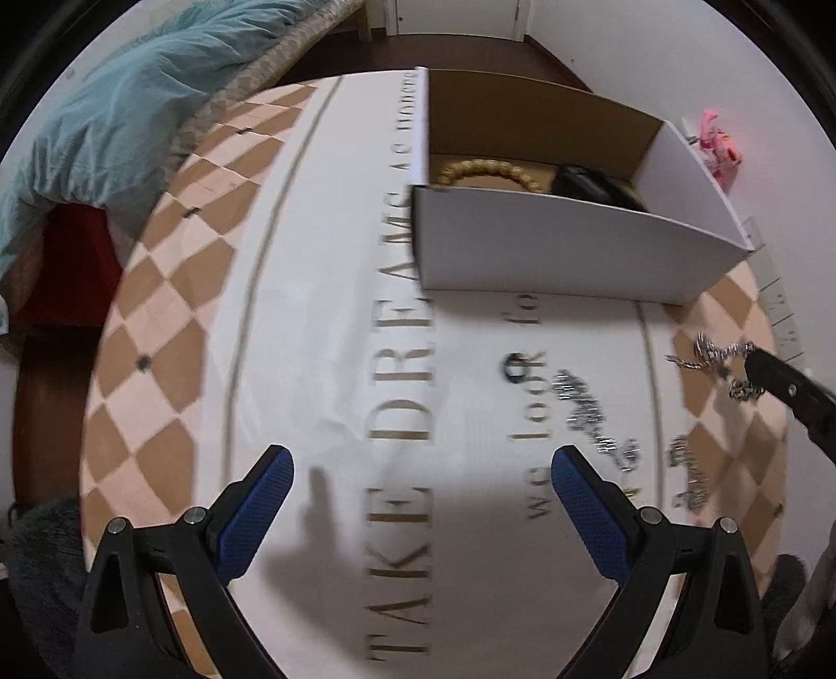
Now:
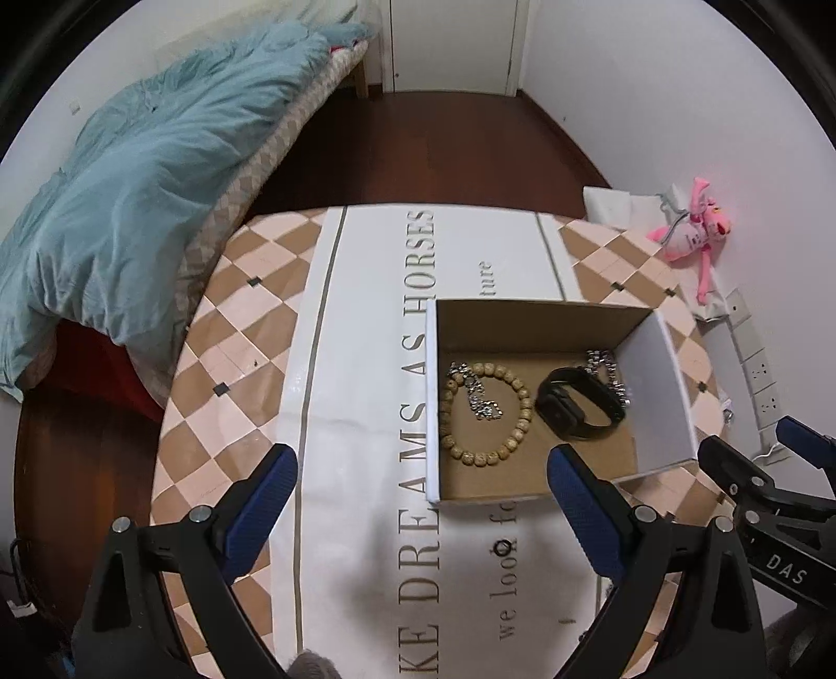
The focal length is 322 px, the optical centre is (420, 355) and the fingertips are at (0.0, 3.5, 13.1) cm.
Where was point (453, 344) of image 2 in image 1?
[448, 143]
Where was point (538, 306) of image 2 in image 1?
[545, 88]
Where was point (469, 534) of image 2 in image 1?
[476, 336]
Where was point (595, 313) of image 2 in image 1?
[610, 110]
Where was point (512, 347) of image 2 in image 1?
[517, 153]
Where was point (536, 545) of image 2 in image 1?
[568, 361]
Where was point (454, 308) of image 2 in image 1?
[449, 82]
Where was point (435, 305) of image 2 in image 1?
[426, 76]
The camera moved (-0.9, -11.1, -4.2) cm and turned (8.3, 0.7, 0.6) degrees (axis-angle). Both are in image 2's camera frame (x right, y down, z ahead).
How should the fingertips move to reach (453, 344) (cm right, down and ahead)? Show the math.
Same point in image 1: (448, 143)
Lens distortion: too large to triangulate
Estimated depth ≈ 24.2 cm
Right of the camera = (x − centre x) × depth / focal length = (453 − 420) × 24.2 / 322 = 2.5 cm
Down from the camera = (y − centre y) × depth / focal length = (344 − 355) × 24.2 / 322 = -0.8 cm
From the fingertips = (right, down, depth) − fingertips = (2.5, -0.8, 24.2) − (0.0, 3.5, 13.1) = (2.5, -4.3, 11.1) cm
Between the fingers? no
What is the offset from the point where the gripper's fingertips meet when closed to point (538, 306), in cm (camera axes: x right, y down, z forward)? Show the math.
Same point in image 1: (545, 88)
Lens distortion: too large to triangulate
Estimated depth ≈ 20.0 cm
Right of the camera ≈ 7.7 cm
Down from the camera ≈ -3.2 cm
From the fingertips = (right, down, depth) − fingertips = (7.7, -3.2, 20.0) − (0.0, 3.5, 13.1) = (7.7, -6.7, 6.9) cm
Between the fingers? no
